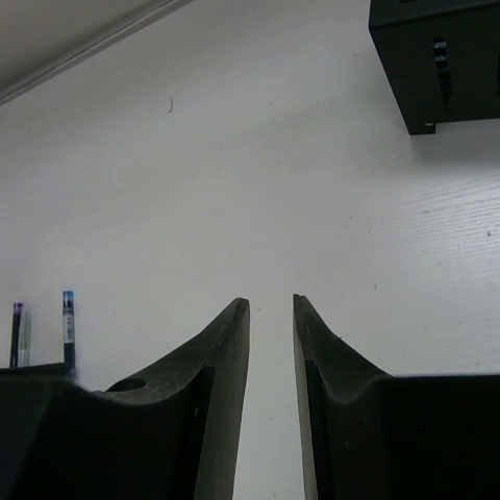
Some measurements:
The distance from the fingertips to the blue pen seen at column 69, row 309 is 0.387 metres.
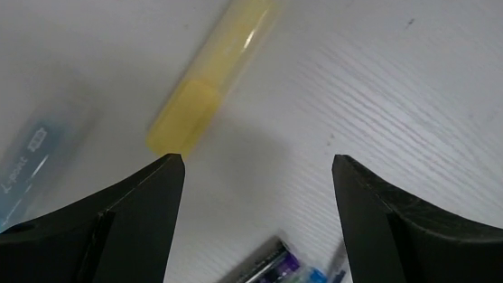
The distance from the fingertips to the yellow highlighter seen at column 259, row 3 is 0.092 metres.
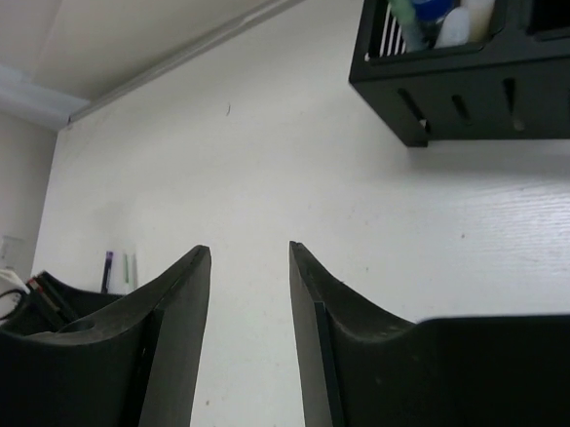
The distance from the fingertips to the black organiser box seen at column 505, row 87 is 0.187 metres.
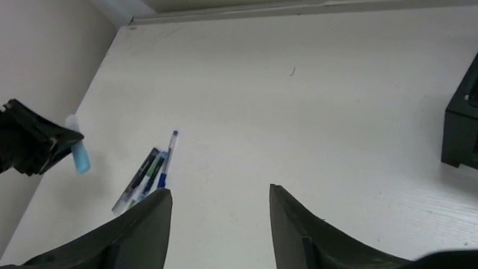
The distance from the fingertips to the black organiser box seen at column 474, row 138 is 0.283 metres.
